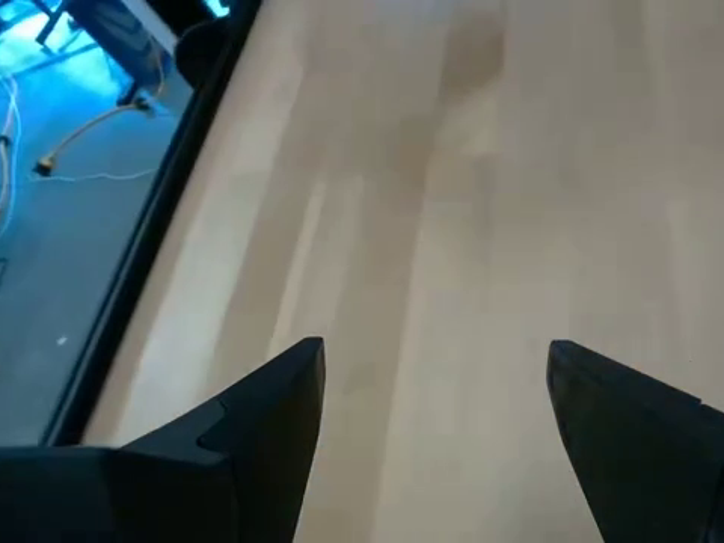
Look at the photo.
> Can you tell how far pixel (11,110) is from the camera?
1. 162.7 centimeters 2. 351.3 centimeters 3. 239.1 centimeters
2
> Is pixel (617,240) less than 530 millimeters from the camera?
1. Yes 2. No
1
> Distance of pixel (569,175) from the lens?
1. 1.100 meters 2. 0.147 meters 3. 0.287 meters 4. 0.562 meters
3
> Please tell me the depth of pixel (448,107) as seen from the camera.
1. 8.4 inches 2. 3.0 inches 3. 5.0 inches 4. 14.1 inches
4
